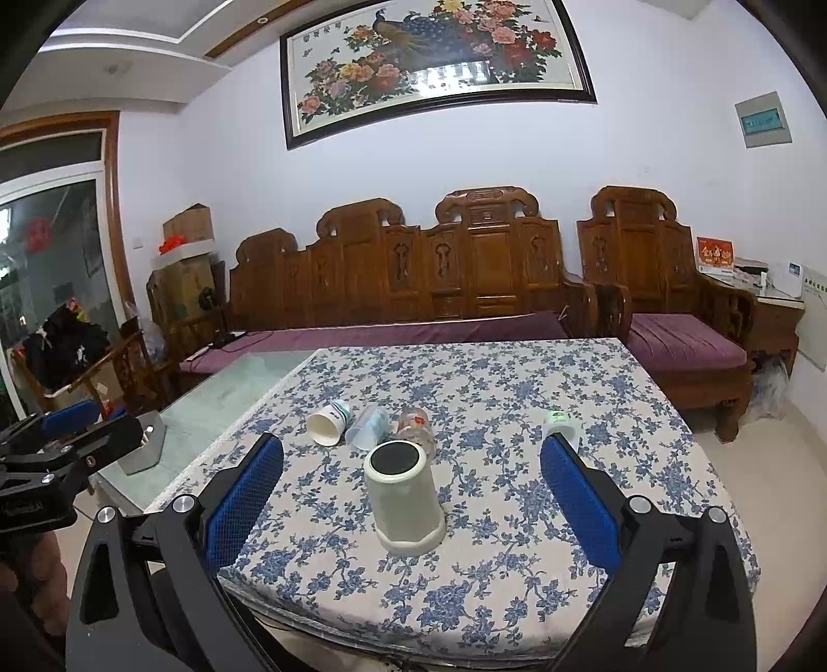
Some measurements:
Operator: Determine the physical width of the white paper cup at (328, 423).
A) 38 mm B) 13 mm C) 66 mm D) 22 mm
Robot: C)
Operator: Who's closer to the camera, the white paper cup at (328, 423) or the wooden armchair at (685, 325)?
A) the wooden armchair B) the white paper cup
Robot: B)
